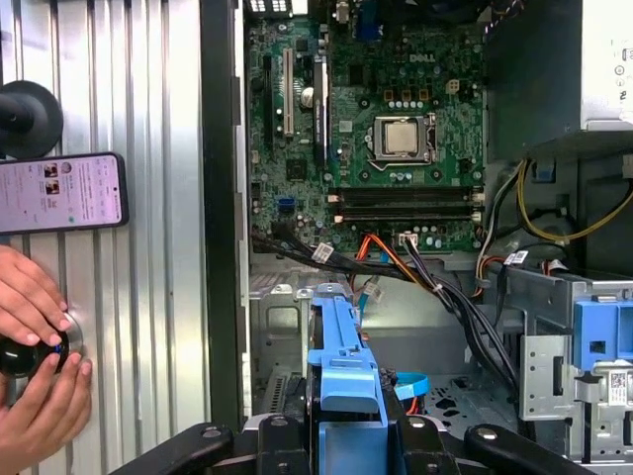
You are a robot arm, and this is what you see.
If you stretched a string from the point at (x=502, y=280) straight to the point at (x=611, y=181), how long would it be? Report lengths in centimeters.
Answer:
14.7 cm
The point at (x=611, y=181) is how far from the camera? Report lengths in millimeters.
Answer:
370 mm
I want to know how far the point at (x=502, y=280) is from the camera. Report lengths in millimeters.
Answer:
353 mm
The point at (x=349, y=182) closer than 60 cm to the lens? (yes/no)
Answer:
yes
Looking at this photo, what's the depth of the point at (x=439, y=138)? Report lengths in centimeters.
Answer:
40.9 cm
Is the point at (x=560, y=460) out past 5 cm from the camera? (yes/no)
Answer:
yes
